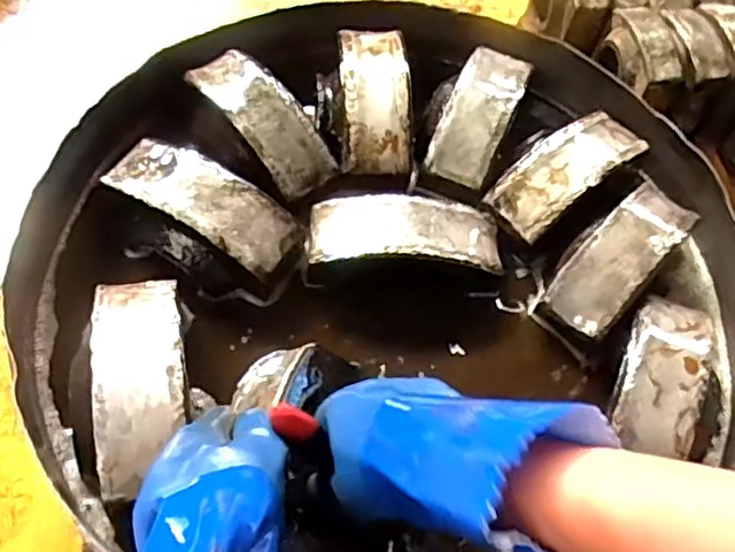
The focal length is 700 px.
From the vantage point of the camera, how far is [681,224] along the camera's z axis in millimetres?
599

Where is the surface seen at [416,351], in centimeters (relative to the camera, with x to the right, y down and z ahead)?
(4.0, 6.1, 57.3)

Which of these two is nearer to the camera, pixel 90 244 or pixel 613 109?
pixel 90 244

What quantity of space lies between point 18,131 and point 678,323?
40.95 inches

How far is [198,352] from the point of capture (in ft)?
1.834

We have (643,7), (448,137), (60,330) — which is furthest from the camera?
(643,7)

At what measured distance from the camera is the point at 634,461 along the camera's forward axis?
12.80 inches

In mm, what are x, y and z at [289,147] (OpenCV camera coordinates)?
(-66, -109, 599)

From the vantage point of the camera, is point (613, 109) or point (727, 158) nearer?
point (613, 109)

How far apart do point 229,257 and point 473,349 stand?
21.2 cm

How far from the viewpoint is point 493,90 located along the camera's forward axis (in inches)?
25.51

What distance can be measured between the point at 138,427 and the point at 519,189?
361 millimetres

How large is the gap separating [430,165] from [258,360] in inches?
9.16

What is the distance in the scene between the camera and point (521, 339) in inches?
23.09

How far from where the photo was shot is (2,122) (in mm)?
1145

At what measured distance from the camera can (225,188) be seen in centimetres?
56.4

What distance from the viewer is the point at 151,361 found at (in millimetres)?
478

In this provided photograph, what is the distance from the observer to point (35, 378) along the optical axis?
0.524 metres

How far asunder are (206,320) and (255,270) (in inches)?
2.35

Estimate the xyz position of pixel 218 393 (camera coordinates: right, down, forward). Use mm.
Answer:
(-116, 92, 550)

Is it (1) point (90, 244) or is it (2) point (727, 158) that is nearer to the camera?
(1) point (90, 244)

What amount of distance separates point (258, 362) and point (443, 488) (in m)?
0.264

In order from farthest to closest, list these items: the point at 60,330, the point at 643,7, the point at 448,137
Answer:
the point at 643,7
the point at 448,137
the point at 60,330
